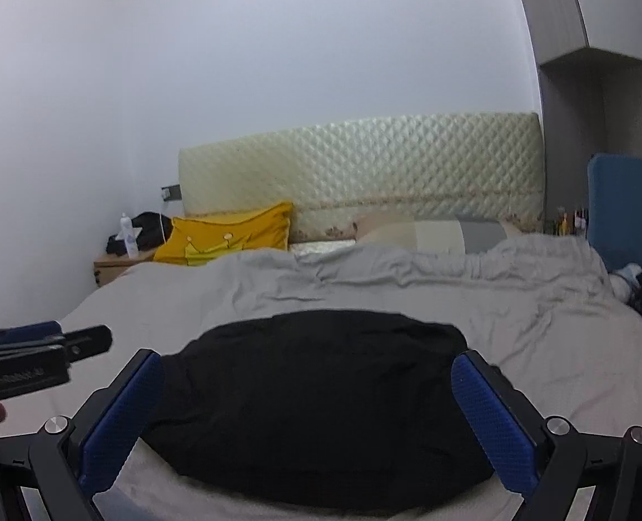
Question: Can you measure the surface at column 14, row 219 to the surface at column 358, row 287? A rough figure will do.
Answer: about 58 in

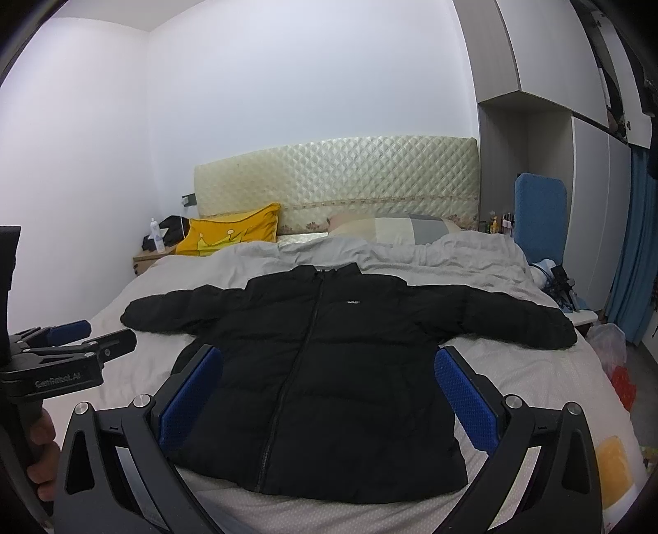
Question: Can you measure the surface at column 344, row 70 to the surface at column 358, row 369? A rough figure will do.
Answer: about 59 in

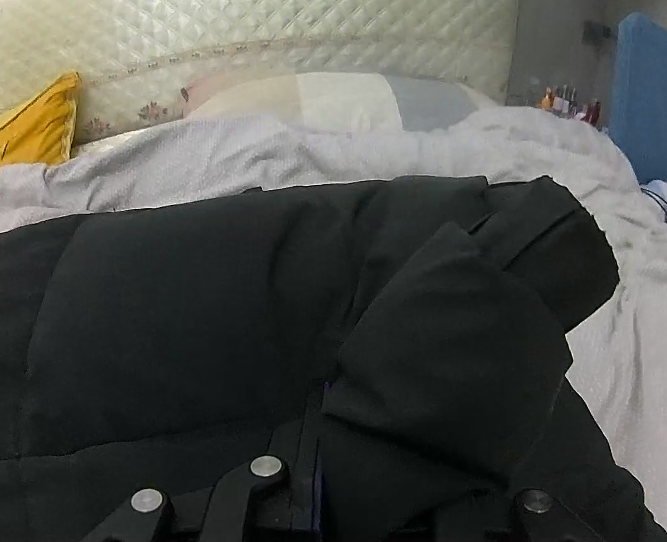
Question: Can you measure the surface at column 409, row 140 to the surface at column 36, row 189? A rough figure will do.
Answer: about 20 in

